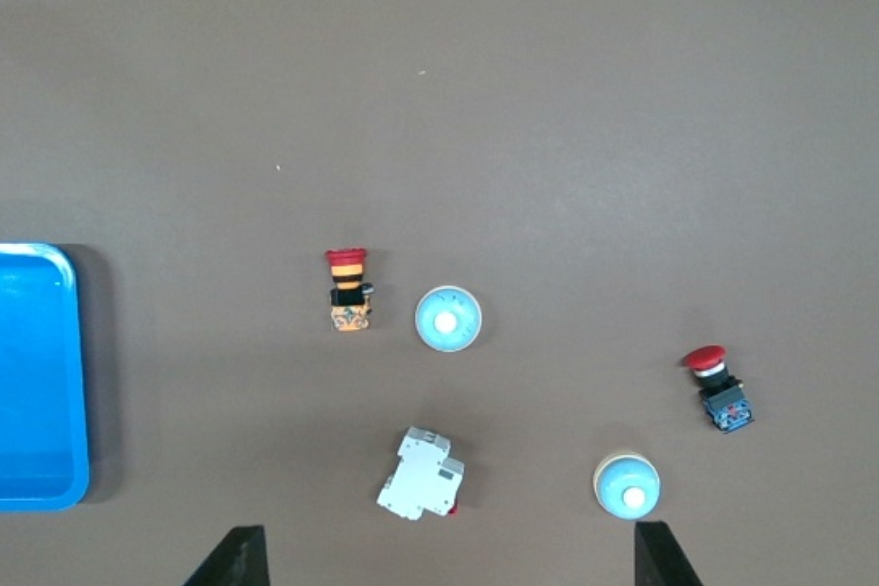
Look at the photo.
gripper tip distance to the white breaker (cm):
44.4
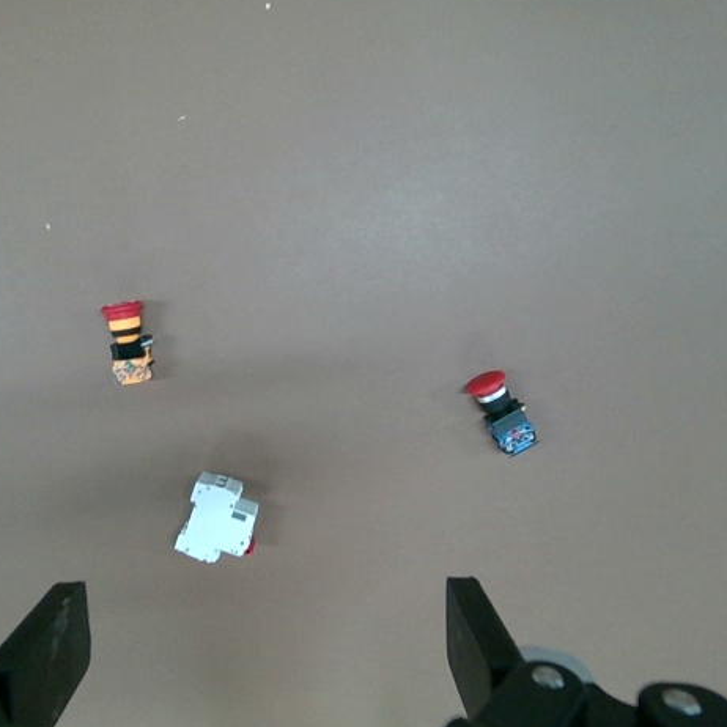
gripper tip distance to the white breaker (cm):
44.0
